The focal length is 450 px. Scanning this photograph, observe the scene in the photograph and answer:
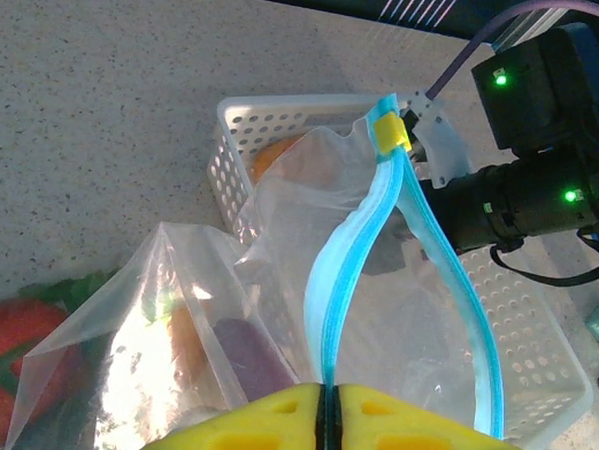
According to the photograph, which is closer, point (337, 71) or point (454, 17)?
point (337, 71)

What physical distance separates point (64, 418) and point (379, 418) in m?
0.28

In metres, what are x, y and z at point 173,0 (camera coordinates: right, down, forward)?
(-0.137, -0.244, 0.502)

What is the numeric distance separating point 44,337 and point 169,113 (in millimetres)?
230

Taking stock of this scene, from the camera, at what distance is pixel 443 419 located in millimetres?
71

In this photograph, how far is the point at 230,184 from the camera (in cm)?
36.8

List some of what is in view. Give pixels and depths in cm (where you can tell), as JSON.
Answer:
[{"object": "white perforated basket", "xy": [531, 346], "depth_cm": 41.9}, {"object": "light-blue zipper strip", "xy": [352, 244]}, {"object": "clear plastic zip-top bag", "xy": [185, 289]}]

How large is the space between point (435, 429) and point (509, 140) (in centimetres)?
25.8

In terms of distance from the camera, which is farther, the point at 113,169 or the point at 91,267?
the point at 113,169

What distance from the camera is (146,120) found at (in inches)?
16.54

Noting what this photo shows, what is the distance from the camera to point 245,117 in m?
0.38

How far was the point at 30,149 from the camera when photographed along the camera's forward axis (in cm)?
36.5

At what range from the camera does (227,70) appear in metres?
0.49

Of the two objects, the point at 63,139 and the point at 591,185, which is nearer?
the point at 591,185

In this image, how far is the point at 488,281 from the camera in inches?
18.52

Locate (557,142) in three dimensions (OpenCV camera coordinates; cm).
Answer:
(15.7, -5.1, 26.6)

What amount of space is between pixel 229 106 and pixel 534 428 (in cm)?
36.5

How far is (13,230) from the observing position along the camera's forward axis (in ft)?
1.09
